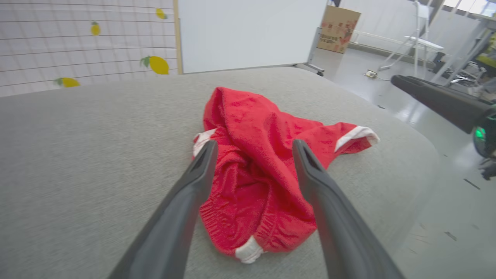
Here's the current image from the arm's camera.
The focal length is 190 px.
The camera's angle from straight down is 49°.
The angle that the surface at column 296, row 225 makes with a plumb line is 72°.
